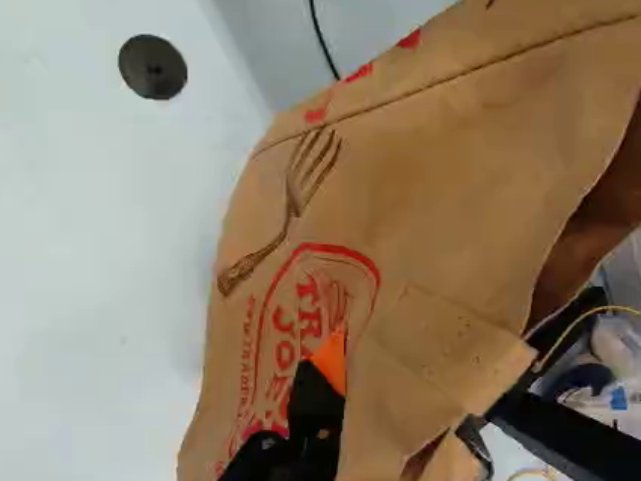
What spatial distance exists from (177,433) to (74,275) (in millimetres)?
244

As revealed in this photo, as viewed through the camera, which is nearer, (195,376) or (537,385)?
(195,376)

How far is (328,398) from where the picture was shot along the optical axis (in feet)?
0.404

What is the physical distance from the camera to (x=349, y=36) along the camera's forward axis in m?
0.575

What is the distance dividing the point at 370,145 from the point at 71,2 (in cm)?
49.0

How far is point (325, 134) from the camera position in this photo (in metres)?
0.178

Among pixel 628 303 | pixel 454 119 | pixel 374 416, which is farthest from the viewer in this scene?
pixel 628 303

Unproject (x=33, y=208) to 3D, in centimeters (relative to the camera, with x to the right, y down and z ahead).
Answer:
(-32.5, -3.3, 44.6)

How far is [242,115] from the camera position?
1.714 feet

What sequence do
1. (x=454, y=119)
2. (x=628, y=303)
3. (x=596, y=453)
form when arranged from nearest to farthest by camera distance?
1. (x=454, y=119)
2. (x=596, y=453)
3. (x=628, y=303)

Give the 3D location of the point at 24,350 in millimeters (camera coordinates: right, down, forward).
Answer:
(-347, 131, 436)

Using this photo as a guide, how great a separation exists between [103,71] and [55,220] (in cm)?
18.3

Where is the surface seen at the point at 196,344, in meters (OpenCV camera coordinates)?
(-0.169, 0.144, 0.494)

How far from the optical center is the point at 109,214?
1.541ft

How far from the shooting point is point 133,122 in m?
0.482

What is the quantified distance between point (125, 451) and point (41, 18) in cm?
52.3

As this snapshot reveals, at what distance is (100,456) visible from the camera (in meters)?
0.454

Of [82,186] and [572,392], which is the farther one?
[572,392]

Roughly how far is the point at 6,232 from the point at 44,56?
0.201 m

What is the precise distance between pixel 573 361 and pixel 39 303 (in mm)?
941

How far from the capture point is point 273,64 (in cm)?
53.8

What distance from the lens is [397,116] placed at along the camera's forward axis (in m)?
0.138

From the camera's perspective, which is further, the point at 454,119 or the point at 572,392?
the point at 572,392
